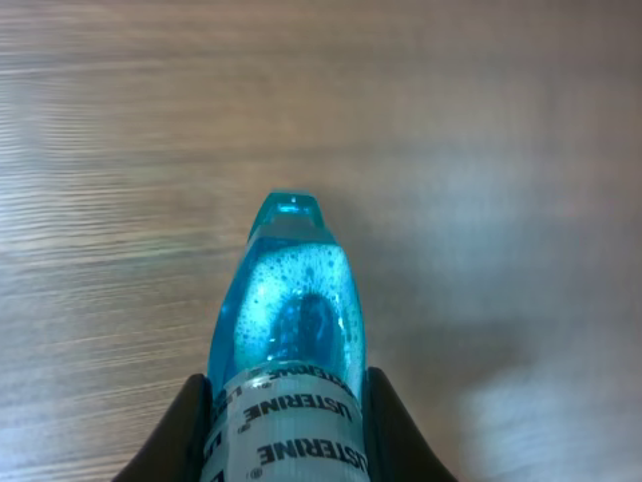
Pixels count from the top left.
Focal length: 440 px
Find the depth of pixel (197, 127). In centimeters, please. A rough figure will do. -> around 25 centimeters
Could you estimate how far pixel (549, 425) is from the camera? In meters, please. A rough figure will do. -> around 0.36 meters
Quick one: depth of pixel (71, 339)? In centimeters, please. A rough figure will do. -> around 24 centimeters
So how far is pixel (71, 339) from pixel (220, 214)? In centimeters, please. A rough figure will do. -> around 11 centimeters
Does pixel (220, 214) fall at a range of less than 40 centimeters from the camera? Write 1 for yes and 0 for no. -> 1
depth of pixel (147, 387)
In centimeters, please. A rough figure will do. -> around 26 centimeters
